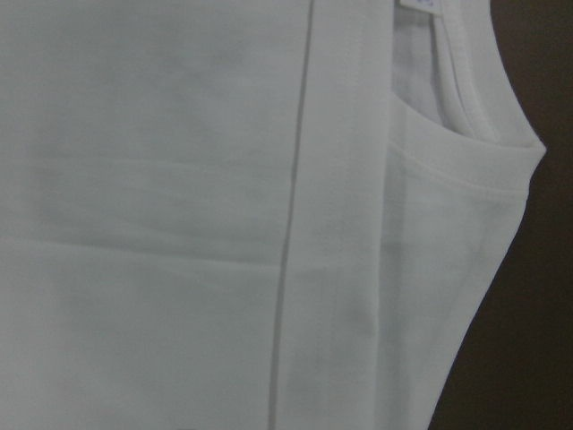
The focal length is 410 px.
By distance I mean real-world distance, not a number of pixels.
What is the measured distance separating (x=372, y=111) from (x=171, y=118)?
93mm

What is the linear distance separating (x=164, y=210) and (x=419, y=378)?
13.8 centimetres

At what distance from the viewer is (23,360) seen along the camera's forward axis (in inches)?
6.88

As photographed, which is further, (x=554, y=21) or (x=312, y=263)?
(x=554, y=21)

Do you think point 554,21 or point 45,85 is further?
point 554,21

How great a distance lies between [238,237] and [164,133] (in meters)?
0.058

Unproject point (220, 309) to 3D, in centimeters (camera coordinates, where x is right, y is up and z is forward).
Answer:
(-3.0, -4.2, 18.3)

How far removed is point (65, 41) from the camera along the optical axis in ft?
0.607

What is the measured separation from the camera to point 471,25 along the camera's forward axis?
20.4cm

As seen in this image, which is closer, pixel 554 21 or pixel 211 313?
pixel 211 313

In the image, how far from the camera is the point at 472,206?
0.642 feet

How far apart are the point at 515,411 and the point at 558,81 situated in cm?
16.3

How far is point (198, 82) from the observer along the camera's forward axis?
0.620ft

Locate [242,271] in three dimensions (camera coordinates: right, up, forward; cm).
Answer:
(-2.0, -2.6, 18.5)

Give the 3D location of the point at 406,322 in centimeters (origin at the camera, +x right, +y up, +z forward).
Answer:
(5.4, -5.0, 18.9)

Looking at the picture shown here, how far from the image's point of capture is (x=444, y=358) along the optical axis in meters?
0.190

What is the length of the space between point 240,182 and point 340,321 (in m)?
0.077

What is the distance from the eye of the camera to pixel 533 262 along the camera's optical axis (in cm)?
20.0

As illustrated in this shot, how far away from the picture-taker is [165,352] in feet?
0.589

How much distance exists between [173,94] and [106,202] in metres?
0.057

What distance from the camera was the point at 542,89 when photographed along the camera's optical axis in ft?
0.678
